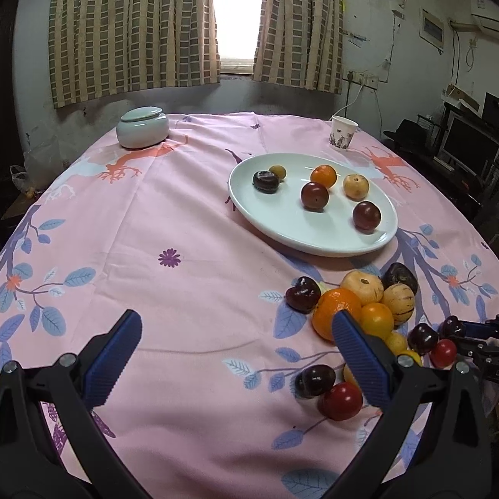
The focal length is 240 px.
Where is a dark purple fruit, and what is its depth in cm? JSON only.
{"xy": [303, 297], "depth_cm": 20.5}
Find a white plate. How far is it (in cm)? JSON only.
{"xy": [328, 233], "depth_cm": 29.0}
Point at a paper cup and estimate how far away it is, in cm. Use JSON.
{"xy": [343, 129], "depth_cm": 49.3}
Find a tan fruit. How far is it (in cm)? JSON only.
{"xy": [364, 285], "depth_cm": 20.0}
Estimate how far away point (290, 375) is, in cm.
16.6
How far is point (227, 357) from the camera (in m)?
0.18
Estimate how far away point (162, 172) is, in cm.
40.4
